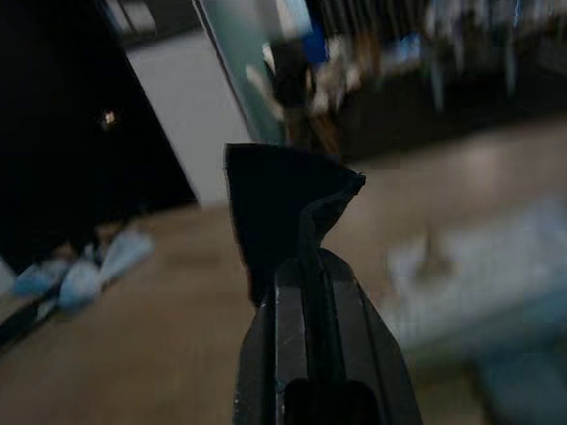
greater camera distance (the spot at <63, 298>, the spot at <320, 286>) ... the spot at <63, 298>
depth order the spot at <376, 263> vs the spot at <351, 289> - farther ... the spot at <376, 263>
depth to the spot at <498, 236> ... 32.4 cm
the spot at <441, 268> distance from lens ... 31.3 cm
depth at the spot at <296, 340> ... 7.3 cm
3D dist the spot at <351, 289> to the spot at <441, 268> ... 25.5 cm
